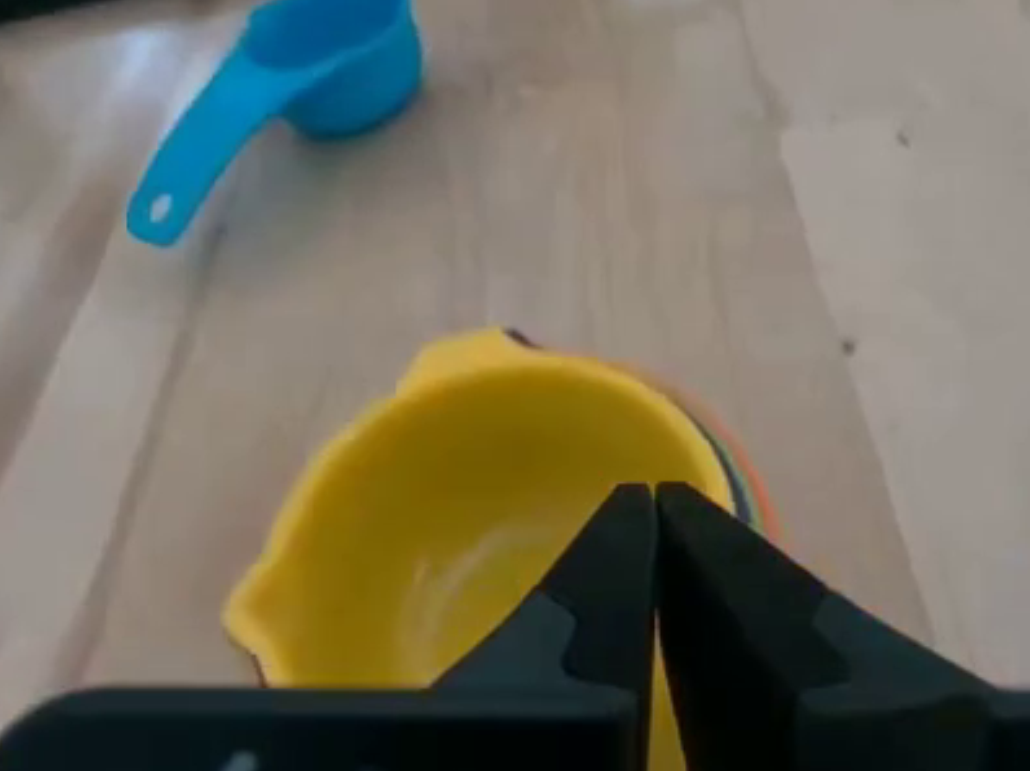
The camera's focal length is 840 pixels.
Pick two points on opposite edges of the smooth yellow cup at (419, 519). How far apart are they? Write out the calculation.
Real span ≈ 7.3 cm
Edge pixels: (227, 630), (649, 388)
Span in pixels = √((649 - 227)² + (630 - 388)²) = 486 px
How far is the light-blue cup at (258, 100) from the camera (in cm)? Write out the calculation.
Real span ≈ 10.1 cm
Edge pixels: (150, 163), (410, 14)
Span in pixels = √((410 - 150)² + (163 - 14)²) = 300 px
Depth = focal length × real span / span in pixels = 840 × 10.1 / 300 = 28.3 cm
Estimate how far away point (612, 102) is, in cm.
28.9
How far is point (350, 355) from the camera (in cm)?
23.7
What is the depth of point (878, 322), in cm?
21.1
